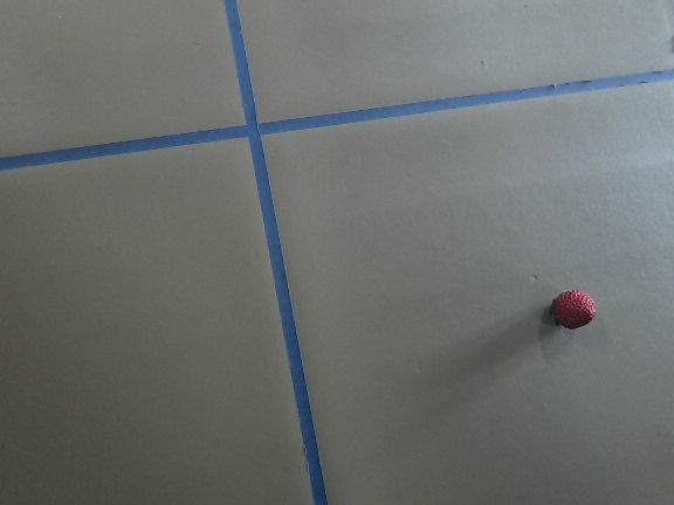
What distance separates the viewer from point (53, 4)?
43.6 centimetres

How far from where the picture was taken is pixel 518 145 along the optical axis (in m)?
0.47

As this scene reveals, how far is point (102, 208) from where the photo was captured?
41.5 cm

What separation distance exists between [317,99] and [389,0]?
11.3 cm

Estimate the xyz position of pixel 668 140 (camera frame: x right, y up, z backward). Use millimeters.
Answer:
(298, 100, -483)

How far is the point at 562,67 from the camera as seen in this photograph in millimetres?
481

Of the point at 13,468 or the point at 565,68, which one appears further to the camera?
the point at 565,68

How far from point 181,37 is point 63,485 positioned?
1.146 ft

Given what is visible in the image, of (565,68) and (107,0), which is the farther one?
(565,68)

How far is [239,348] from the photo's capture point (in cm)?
41.1

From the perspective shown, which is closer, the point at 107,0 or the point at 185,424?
the point at 185,424

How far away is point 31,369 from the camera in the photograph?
1.284 ft

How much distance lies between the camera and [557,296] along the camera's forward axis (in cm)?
44.6

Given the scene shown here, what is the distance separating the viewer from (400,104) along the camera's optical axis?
458mm

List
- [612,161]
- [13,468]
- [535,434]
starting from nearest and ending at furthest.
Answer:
[13,468] < [535,434] < [612,161]

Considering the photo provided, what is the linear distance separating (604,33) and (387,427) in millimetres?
399

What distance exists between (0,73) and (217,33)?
16.8cm

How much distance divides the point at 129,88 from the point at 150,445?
0.27m

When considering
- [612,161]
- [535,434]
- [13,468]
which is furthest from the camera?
[612,161]

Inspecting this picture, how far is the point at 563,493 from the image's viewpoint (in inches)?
16.60

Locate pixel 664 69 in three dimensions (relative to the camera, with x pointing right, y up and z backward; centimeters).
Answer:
(30.0, 16.8, -49.4)

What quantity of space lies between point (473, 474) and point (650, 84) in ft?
1.24

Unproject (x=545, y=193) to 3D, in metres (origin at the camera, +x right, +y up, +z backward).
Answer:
(0.178, 0.050, -0.460)
